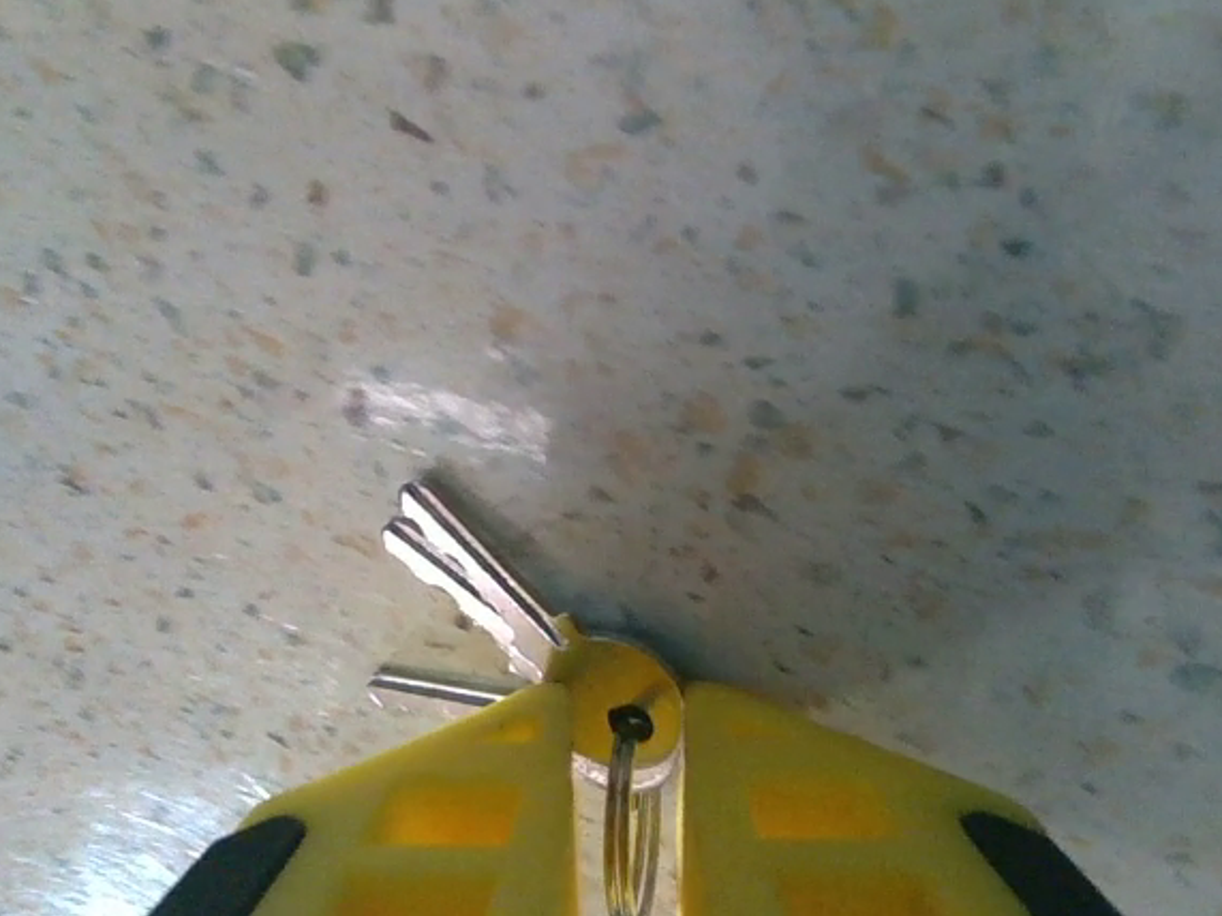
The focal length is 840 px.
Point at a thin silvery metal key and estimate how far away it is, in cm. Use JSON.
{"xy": [424, 536], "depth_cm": 9.3}
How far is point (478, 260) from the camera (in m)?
0.078
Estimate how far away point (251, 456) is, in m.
0.096
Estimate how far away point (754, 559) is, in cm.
8.3
